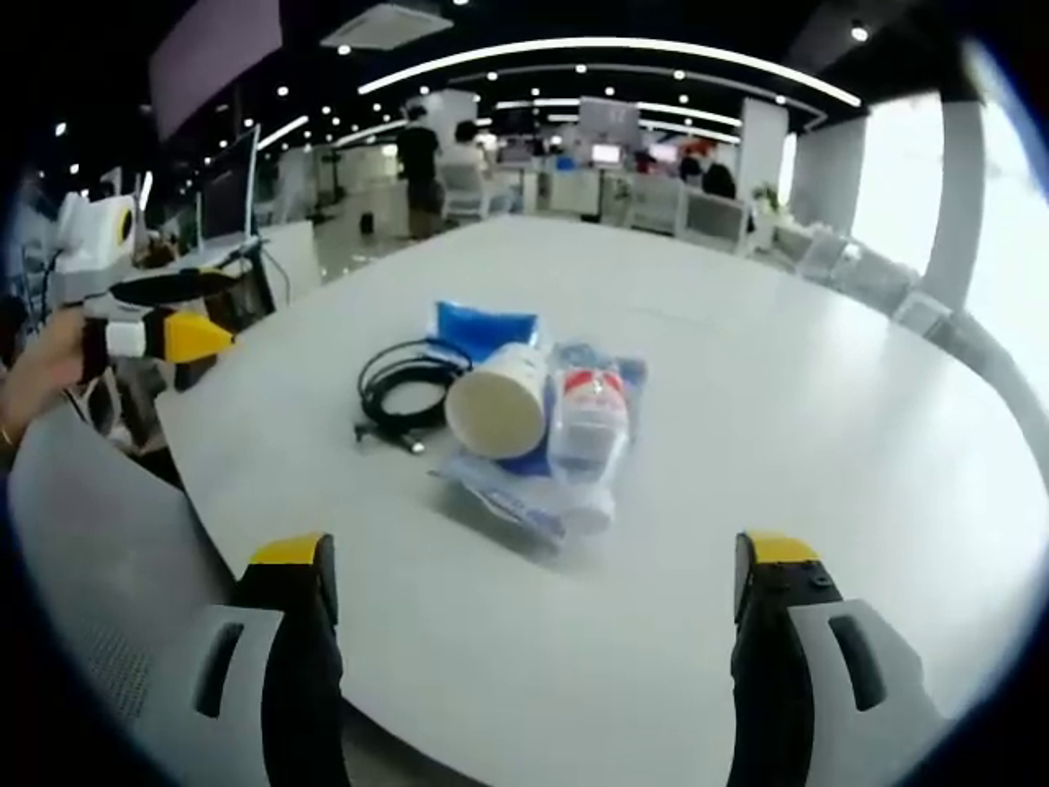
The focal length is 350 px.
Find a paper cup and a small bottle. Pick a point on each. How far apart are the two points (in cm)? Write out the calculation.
Paper cup: pixel (494, 405), depth ≈ 23.5 cm
Small bottle: pixel (592, 417), depth ≈ 21.9 cm
Offset in the image plane ≈ 6.5 cm
Depth offset = 23.5 − 21.9 = 1.6 cm
Distance = √(offset in the image plane² + depth offset²) = √(6.5² + 1.6²) = 6.7 cm
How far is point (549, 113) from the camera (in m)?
4.24
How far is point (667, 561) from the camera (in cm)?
19.4
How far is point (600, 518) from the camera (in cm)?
18.4
